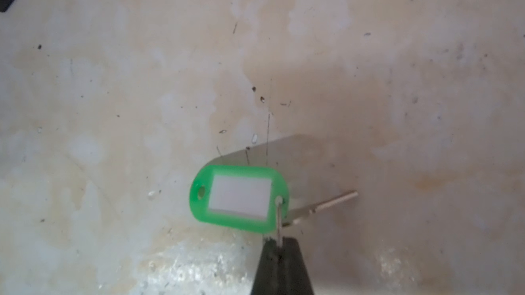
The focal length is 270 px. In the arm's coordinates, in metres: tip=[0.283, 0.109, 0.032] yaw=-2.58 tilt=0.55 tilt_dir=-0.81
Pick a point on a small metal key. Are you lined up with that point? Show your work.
Small metal key: pixel (332, 203)
Going straight down, the gripper lands at: (283, 237)
Gap right in the image ≈ 0.021 m
Gap up in the image ≈ 0.014 m
Image right, in the arm's axes = (cos(yaw), sin(yaw)) = (cos(-2.58), sin(-2.58)) = (-0.846, -0.533)
Image up, in the arm's axes = (-sin(yaw), cos(yaw)) = (0.533, -0.846)
Move = gap right · image right + gap up · image up = 0.021 · (-0.846, -0.533) + 0.014 · (0.533, -0.846) = (-0.010, -0.023) m
New position = tip + move = (0.283, 0.109) + (-0.010, -0.023) = (0.273, 0.086) m
Distance to move = √((-0.010)² + (-0.023)²) = 0.025 m
Lined up (within 0.02 m)? 0.025 ≥ 0.02, so no
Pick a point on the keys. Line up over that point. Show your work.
Keys: pixel (239, 199)
Going straight down, the gripper lands at: (283, 237)
Gap right in the image ≈ -0.014 m
Gap up in the image ≈ 0.019 m
Image right, in the arm's axes = (cos(yaw), sin(yaw)) = (cos(-2.58), sin(-2.58)) = (-0.846, -0.533)
Image up, in the arm's axes = (-sin(yaw), cos(yaw)) = (0.533, -0.846)
Move = gap right · image right + gap up · image up = -0.014 · (-0.846, -0.533) + 0.019 · (0.533, -0.846) = (0.022, -0.009) m
New position = tip + move = (0.283, 0.109) + (0.022, -0.009) = (0.305, 0.100) m
Distance to move = √(0.022² + (-0.009)²) = 0.024 m
Lined up already (within 0.02 m)? 0.024 ≥ 0.02, so no
